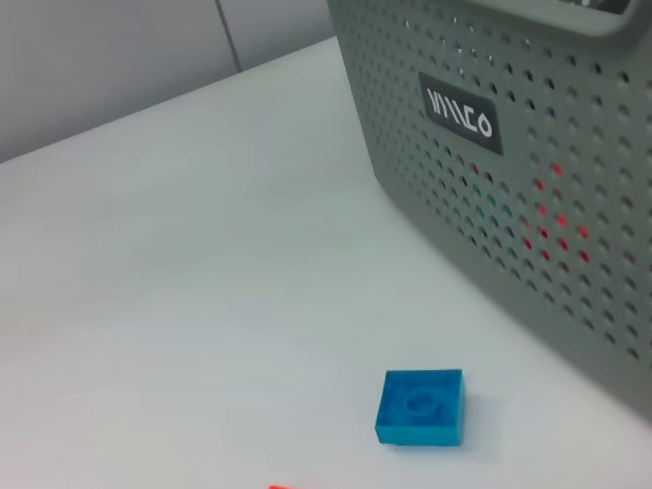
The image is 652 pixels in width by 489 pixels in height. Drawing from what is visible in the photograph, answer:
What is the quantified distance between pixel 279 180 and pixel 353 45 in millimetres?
144

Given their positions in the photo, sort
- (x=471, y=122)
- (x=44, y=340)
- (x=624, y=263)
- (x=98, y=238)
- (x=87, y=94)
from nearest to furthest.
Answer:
(x=624, y=263)
(x=471, y=122)
(x=44, y=340)
(x=98, y=238)
(x=87, y=94)

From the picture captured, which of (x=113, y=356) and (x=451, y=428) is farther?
(x=113, y=356)

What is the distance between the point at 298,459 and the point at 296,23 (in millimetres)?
467

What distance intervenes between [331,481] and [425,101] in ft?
0.510

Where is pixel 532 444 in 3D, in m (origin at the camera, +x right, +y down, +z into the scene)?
(0.076, 0.074, 0.301)

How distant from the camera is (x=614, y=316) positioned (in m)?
0.273

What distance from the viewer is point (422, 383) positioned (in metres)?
0.326

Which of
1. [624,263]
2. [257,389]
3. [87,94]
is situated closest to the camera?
[624,263]

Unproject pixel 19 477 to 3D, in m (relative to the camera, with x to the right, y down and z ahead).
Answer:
(-0.134, 0.102, 0.354)

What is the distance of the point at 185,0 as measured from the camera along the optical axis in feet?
2.153

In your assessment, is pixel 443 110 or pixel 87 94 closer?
pixel 443 110

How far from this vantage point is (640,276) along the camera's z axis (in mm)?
249

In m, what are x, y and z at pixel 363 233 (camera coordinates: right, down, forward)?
(0.020, -0.006, 0.439)

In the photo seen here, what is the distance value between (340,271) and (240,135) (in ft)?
0.663

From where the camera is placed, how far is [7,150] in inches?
26.23

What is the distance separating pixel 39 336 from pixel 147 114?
0.889 ft

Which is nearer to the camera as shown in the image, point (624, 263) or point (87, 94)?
point (624, 263)

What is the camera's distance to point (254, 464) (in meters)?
0.327

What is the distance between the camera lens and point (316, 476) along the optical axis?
31.4 cm

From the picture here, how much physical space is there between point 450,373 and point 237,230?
0.623 feet

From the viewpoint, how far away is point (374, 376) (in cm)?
35.0

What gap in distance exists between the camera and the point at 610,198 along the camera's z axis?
243 millimetres
